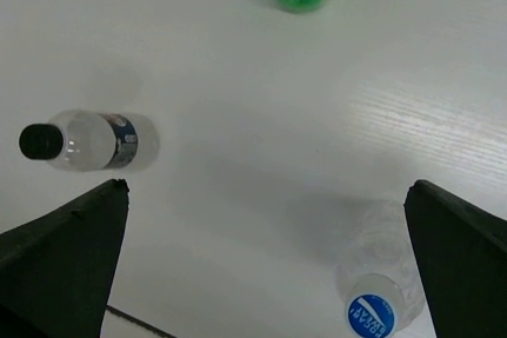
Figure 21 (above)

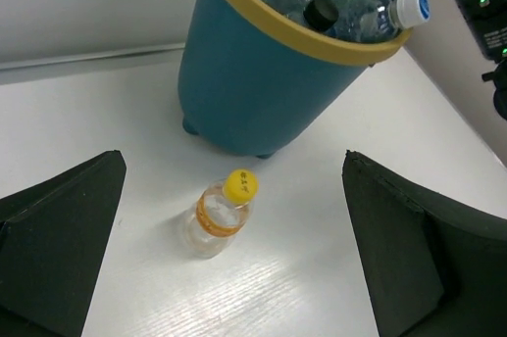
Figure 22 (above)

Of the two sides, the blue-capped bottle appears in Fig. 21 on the right.
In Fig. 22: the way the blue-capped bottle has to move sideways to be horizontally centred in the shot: left.
